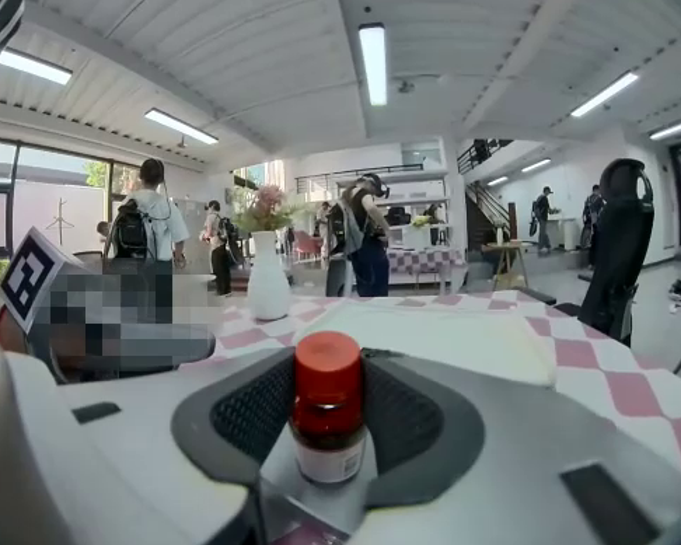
If you stretched a string from the spot at pixel (x=495, y=80) straight to the small bottle @ (x=328, y=428), how long would it be?
Approximately 3.60 meters.
please estimate depth for the small bottle @ (x=328, y=428)
Approximately 0.10 meters.
How do the spot at pixel (x=495, y=80) and the spot at pixel (x=360, y=163) compare, which is closer to the camera?
The spot at pixel (x=495, y=80).
Can you measure the spot at pixel (x=377, y=264) to the spot at pixel (x=203, y=174)?
Approximately 4.95 meters.
I need the depth offset of the spot at pixel (x=203, y=174) relative to the spot at pixel (x=437, y=87), please.
Approximately 2.03 meters.
Work out how far the spot at pixel (x=447, y=188) is from the camera's viewpoint.
Approximately 3.36 meters.
Depth of the spot at pixel (x=377, y=264) from the viewer?
Approximately 1.57 meters.
What's the range from the camera to the spot at pixel (x=440, y=90)?
Approximately 2.17 meters.
